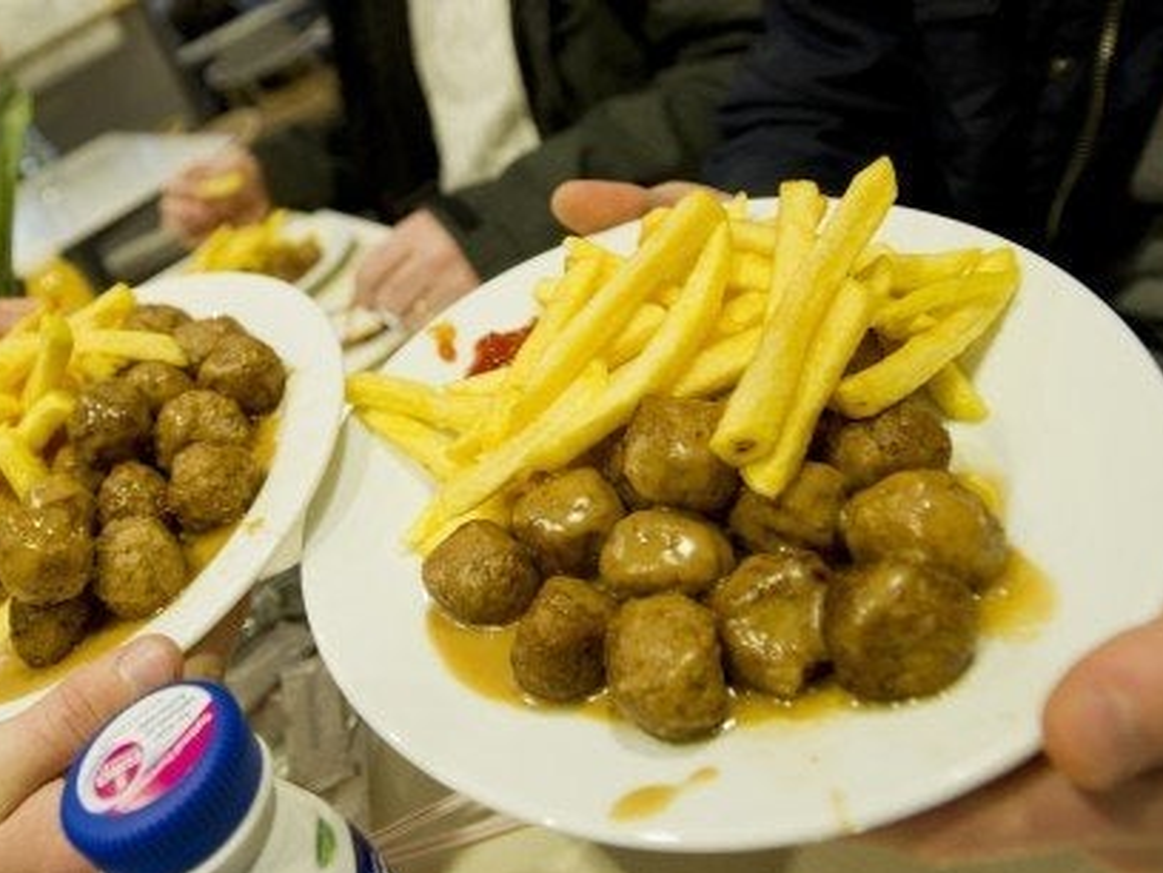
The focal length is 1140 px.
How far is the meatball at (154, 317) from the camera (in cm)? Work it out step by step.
Edges: (131, 313), (187, 321)
Physical size ≈ 2.6 cm
Size in pixels = √((187 - 131)² + (321 - 313)²) = 57 px
Depth = focal length × physical size / size in pixels = 1140 × 2.6 / 57 = 52.0 cm
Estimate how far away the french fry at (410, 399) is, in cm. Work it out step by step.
Edges: (345, 387), (487, 416)
Physical size ≈ 5.1 cm
Size in pixels = √((487 - 345)² + (416 - 387)²) = 145 px
Depth = focal length × physical size / size in pixels = 1140 × 5.1 / 145 = 40.1 cm
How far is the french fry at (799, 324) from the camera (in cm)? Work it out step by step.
Edges: (877, 160), (729, 463)
Physical size ≈ 9.5 cm
Size in pixels = √((877 - 729)² + (463 - 160)²) = 337 px
Depth = focal length × physical size / size in pixels = 1140 × 9.5 / 337 = 32.1 cm
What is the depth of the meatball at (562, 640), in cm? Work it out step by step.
Edges: (562, 576), (562, 706)
Physical size ≈ 3.6 cm
Size in pixels = 706 - 576 = 130 px
Depth = focal length × physical size / size in pixels = 1140 × 3.6 / 130 = 31.6 cm
